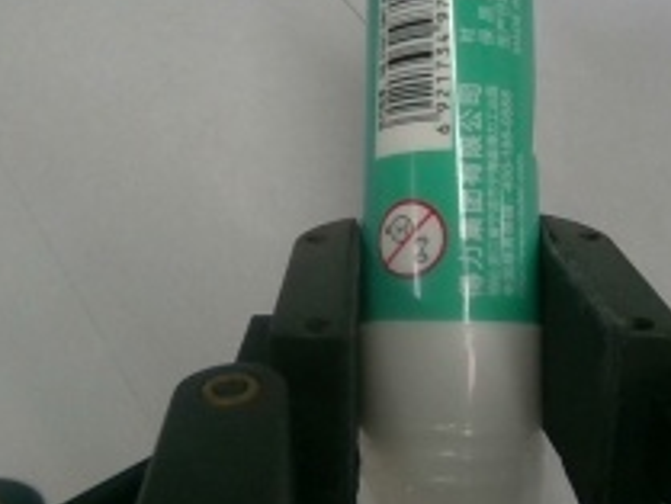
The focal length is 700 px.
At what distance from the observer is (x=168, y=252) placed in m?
0.16

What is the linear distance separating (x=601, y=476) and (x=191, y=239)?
113mm

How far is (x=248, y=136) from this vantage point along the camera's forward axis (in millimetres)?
165

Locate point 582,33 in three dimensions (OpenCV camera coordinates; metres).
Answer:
(0.057, -0.050, 0.155)

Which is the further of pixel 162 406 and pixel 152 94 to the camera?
pixel 152 94

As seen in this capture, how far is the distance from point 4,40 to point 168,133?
0.06 meters

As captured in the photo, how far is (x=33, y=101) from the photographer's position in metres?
0.18

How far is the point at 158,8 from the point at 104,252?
64mm

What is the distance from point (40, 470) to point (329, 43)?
0.12 m

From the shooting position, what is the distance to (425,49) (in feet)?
0.25

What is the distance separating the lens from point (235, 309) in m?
0.15

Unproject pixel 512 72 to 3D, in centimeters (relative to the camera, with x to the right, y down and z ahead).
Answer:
(2.1, -2.1, 8.0)

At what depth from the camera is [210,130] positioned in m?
0.17

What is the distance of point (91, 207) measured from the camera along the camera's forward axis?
0.17 metres

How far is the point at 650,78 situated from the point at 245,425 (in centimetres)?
12.8

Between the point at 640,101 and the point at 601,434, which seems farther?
the point at 640,101

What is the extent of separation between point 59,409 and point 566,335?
0.401 ft

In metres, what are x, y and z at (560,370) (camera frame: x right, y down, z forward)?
(0.025, 0.013, 0.075)

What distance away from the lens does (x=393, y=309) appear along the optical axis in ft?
0.25

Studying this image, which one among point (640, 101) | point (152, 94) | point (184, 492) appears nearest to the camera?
point (184, 492)

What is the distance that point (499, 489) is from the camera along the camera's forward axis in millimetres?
76

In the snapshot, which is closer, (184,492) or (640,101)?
(184,492)

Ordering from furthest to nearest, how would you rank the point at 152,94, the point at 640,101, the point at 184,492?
the point at 152,94 → the point at 640,101 → the point at 184,492
